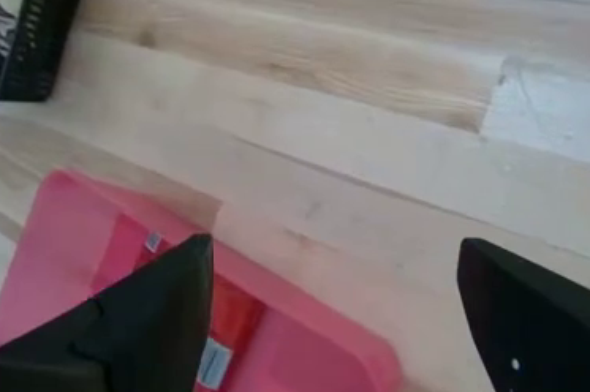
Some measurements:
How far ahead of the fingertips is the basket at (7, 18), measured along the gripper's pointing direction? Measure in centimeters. 35.9 cm.
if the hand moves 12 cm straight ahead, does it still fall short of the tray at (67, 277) Yes.
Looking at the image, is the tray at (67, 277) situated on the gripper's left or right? Left.
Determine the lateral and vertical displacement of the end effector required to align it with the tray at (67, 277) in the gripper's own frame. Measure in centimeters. 17.7 cm to the left; 15.3 cm down.
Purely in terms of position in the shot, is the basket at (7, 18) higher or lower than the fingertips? Higher.
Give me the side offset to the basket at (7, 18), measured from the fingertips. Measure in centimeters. 25.4 cm to the left.
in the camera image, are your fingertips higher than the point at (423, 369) Yes.
